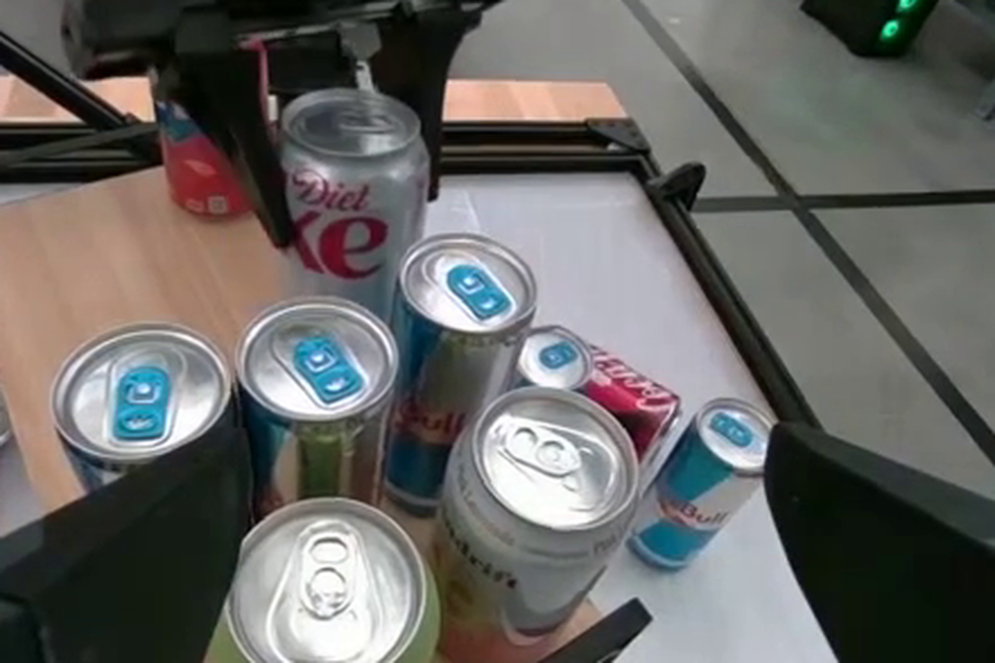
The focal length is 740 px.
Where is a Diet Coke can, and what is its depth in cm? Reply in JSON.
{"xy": [356, 177], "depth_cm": 27.4}
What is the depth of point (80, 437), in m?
0.21
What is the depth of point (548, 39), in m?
3.00
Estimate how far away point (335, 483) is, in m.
0.24
